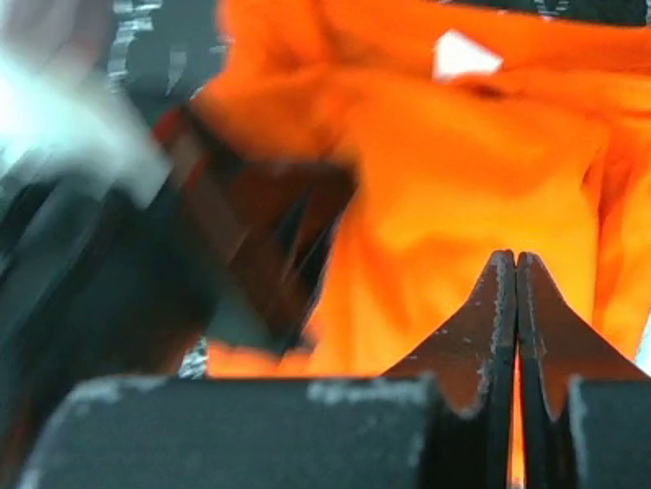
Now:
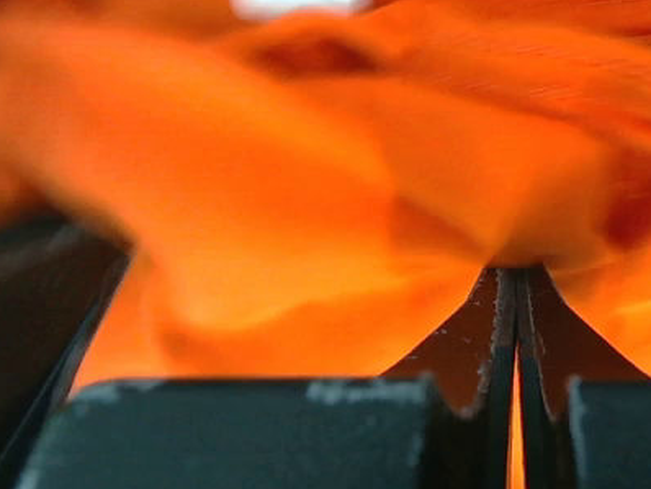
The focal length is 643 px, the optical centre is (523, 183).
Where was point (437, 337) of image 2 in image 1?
on the gripper
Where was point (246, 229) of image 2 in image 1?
[436, 147]
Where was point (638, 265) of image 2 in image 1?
[640, 182]
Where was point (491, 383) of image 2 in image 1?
on the gripper
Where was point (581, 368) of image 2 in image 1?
on the gripper
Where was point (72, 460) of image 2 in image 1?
on the gripper
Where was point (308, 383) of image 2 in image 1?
on the gripper
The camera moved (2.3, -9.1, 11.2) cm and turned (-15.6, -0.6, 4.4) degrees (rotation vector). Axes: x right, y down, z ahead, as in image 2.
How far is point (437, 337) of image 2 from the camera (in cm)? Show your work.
Match in image 1: it moves with the camera, so can't triangulate
Depth: about 9.4 cm
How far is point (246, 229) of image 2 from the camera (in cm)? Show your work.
Match in image 1: (436, 147)
Lens distortion: small
Without the rotation = (436, 147) rotated by (15.6, 0.6, -4.4) degrees = (429, -28)
Disparity in y = -28 - 229 = -257 px
Pixels from centre = -28 - 183 = -211 px
Depth = (focal length * move down - pixels from centre * move ahead) / disparity = (643 * (-9.1) - (-211) * 11.2) / (-257) = (-5851.3 - (-2363.2)) / (-257) = -3488.1 / (-257) = 13.6 cm
